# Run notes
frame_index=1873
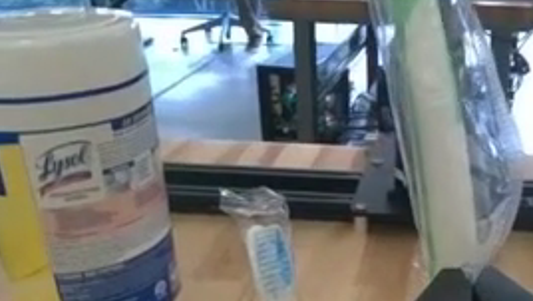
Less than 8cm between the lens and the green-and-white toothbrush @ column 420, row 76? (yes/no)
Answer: No.
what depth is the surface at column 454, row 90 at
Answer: Approximately 12.4cm.
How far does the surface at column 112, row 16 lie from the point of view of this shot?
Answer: Approximately 43.1cm.
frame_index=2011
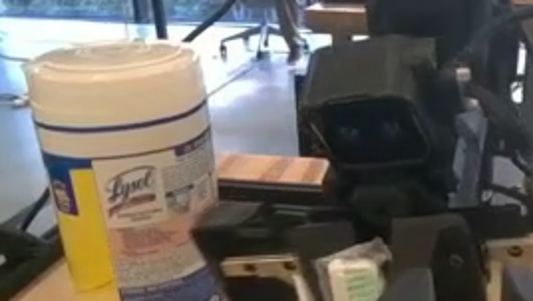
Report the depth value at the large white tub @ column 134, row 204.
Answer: Approximately 43.8cm.
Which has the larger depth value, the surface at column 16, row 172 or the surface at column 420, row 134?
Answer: The surface at column 16, row 172.
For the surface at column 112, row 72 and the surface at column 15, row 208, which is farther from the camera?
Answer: The surface at column 15, row 208.
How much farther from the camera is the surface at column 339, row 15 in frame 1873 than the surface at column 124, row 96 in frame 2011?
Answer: 140.6cm.
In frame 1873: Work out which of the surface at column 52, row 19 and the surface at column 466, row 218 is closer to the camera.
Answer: The surface at column 466, row 218.
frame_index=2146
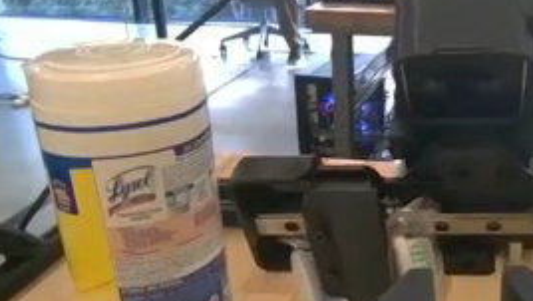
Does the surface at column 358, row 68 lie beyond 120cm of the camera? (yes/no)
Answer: Yes.
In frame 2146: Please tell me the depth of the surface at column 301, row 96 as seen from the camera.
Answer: Approximately 258.1cm.
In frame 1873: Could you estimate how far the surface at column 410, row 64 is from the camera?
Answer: Approximately 12.5cm.
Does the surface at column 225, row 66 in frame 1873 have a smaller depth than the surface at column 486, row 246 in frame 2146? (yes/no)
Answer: No.
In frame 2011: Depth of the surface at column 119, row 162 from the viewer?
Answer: Approximately 42.8cm.
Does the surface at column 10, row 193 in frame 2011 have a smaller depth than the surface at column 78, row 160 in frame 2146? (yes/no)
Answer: No.
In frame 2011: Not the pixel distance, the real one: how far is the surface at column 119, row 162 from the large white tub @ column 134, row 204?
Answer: Approximately 2.9cm.
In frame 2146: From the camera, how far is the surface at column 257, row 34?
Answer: Approximately 485.1cm.
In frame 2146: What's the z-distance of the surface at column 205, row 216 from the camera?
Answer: Approximately 46.9cm.
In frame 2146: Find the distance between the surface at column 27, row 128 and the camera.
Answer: Approximately 376.1cm.
